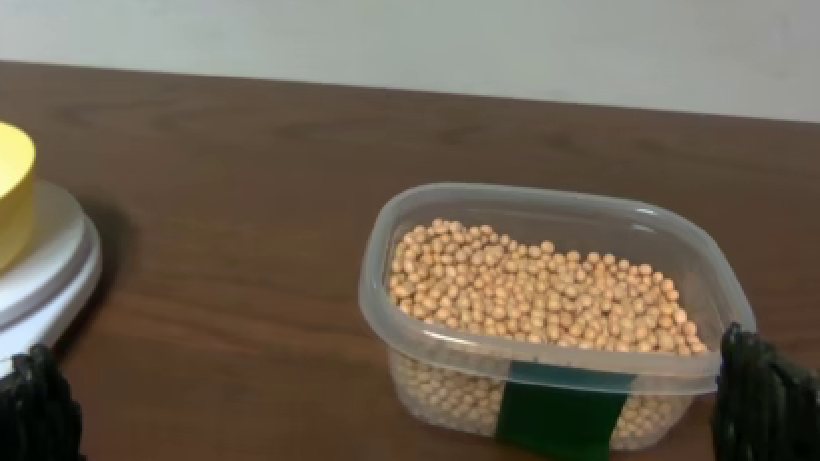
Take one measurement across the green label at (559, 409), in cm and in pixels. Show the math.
Physical size ~ 4.6 cm
Edge pixels: (504, 395), (614, 423)
Apparent size = sqrt((614 - 504)**2 + (423 - 395)**2) = 114 px
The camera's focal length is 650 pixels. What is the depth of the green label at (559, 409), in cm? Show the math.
Depth = focal length * physical size / apparent size = 650 * 4.6 / 114 = 26.2 cm
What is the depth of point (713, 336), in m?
0.267
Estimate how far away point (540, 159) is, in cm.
51.4
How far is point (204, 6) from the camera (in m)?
0.603
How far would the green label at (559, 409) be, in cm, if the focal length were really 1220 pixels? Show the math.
Depth = focal length * physical size / apparent size = 1220 * 4.6 / 114 = 49.2 cm
